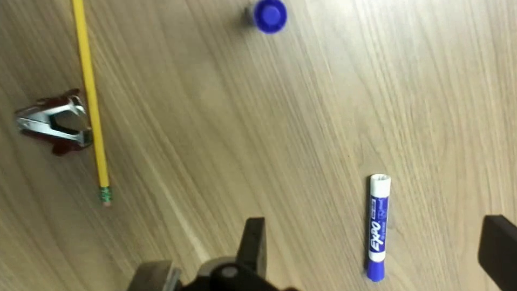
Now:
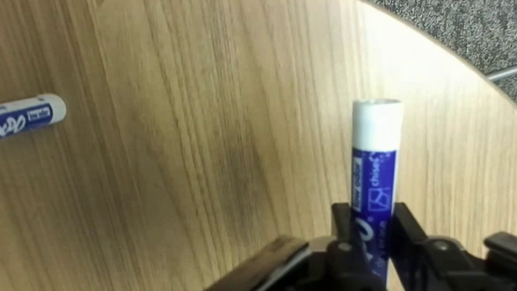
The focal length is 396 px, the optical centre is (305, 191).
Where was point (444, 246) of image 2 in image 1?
on the gripper
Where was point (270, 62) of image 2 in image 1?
out of view
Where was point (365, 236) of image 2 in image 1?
on the gripper
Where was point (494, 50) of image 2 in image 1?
out of view
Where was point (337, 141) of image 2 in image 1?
out of view
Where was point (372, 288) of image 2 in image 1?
on the gripper
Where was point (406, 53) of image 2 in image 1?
out of view
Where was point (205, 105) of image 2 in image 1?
out of view
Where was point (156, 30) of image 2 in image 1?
out of view
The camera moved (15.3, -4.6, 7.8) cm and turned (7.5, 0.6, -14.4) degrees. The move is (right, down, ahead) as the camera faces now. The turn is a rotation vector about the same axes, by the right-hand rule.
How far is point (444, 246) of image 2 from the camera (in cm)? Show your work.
In image 1: it moves with the camera, so can't triangulate
Depth by eye ≈ 13.2 cm
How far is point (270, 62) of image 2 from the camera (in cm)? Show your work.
In image 1: out of view, so can't triangulate
Depth by eye ≈ 25.2 cm
